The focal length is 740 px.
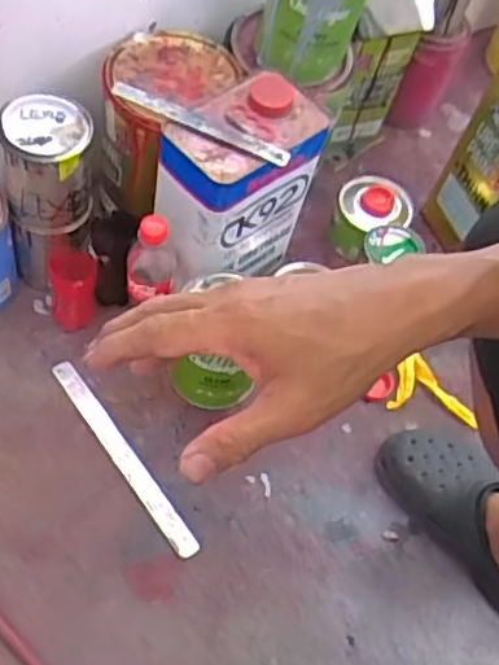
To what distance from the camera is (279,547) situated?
818 mm

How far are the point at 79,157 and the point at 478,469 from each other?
0.57 metres

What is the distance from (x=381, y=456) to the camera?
871 millimetres

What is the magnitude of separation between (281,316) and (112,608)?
0.49 metres

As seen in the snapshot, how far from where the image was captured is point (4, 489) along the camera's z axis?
2.558 feet

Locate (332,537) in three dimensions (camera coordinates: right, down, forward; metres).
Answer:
(0.095, 0.240, 0.845)

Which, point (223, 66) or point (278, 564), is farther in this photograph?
point (223, 66)

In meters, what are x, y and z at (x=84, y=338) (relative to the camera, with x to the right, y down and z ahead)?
(-0.209, 0.011, 0.922)

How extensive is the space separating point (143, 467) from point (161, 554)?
0.11 m

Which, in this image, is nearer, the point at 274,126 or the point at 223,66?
the point at 274,126

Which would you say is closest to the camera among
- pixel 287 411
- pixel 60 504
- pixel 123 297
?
pixel 287 411

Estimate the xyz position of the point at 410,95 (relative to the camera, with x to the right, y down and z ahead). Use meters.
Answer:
(0.230, -0.341, 1.207)

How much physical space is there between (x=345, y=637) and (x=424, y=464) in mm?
218

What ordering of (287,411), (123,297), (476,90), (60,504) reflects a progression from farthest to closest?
(476,90)
(123,297)
(60,504)
(287,411)

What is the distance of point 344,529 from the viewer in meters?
0.85

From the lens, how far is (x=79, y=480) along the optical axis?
80.8 centimetres

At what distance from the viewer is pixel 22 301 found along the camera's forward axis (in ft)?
3.07

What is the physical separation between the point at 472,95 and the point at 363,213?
0.42 meters

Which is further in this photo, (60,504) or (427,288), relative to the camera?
(60,504)

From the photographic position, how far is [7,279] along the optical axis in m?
0.89

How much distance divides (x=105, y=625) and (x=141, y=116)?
0.55 meters

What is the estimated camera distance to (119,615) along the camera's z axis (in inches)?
28.90

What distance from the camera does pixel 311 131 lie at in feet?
2.73
